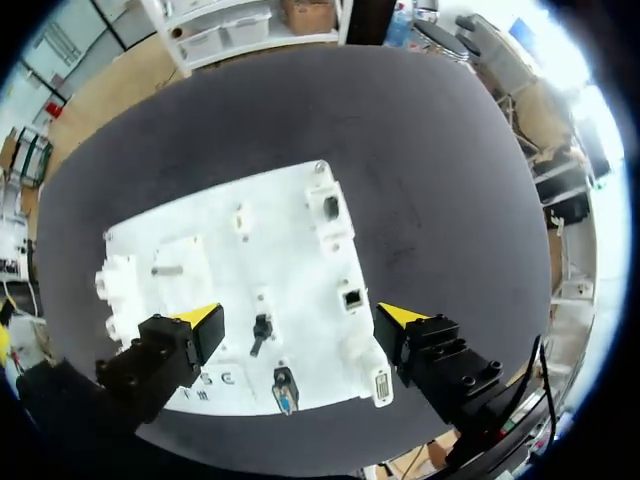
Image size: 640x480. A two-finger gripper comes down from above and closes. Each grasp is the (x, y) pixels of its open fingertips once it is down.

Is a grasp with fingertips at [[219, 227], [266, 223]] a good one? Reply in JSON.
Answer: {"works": true}

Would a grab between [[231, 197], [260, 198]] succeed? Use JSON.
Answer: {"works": false, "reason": "misses"}

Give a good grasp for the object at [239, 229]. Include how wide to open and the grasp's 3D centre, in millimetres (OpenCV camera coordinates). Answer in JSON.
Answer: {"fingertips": [[225, 225], [258, 218]], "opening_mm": 33, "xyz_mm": [-61, -11, 188]}

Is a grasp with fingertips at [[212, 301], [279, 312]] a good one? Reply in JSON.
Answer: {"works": false, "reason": "misses"}

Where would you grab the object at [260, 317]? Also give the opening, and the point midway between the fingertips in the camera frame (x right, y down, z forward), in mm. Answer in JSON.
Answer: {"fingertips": [[244, 328], [285, 329]], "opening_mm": 35, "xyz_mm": [-36, 78, 159]}

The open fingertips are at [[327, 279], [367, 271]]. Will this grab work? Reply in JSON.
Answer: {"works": false, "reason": "slips"}

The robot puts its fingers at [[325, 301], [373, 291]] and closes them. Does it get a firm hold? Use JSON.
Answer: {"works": true}

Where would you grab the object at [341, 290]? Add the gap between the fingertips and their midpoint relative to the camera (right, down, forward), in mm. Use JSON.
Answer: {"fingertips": [[325, 301], [374, 291]], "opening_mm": 46, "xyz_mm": [38, 56, 182]}

